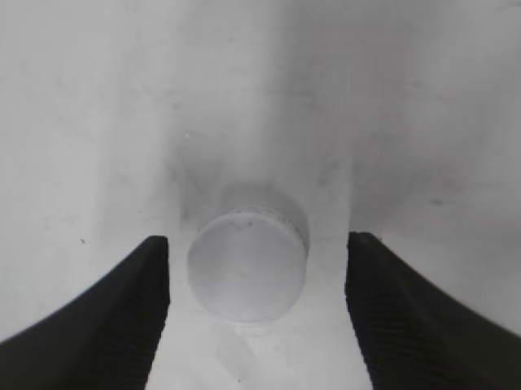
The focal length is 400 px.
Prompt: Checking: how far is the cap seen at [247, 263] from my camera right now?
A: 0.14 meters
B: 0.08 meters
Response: A

